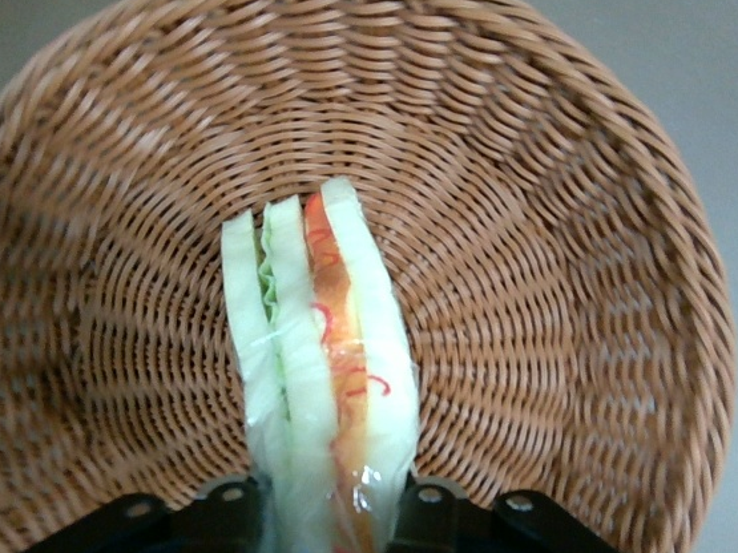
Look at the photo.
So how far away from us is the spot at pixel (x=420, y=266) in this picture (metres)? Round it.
Approx. 0.22 metres.
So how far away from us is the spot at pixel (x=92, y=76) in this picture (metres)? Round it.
Approx. 0.18 metres.
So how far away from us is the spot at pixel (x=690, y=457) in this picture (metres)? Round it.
Approx. 0.18 metres.
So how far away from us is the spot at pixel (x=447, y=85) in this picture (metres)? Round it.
Approx. 0.20 metres.
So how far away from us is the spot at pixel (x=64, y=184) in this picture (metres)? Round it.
Approx. 0.20 metres.
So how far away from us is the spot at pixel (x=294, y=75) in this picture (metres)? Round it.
Approx. 0.21 metres.
